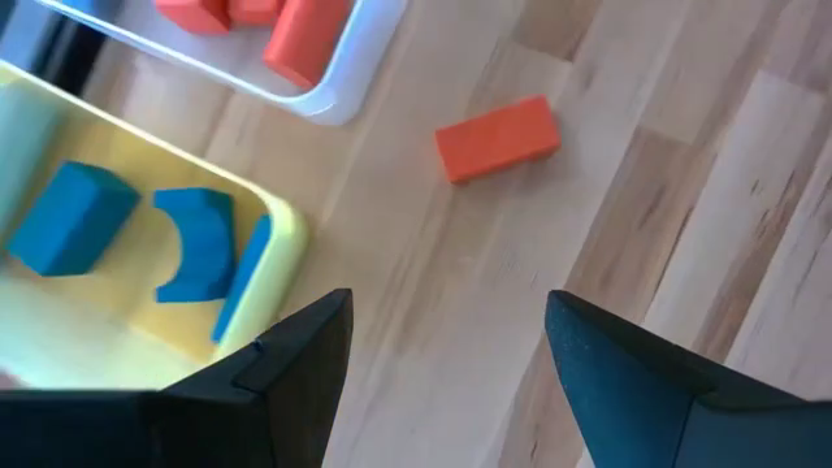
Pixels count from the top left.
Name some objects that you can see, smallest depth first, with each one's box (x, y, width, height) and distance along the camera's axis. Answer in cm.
1. red rectangular block: [264, 0, 88, 90], 20.0 cm
2. red rectangular block: [436, 96, 124, 87], 21.8 cm
3. blue arch block: [212, 214, 60, 129], 22.7 cm
4. blue arch block: [9, 161, 130, 116], 22.8 cm
5. blue arch block: [153, 188, 82, 115], 23.1 cm
6. white plastic bin: [36, 0, 371, 125], 25.1 cm
7. yellow plastic bin: [0, 64, 307, 325], 25.4 cm

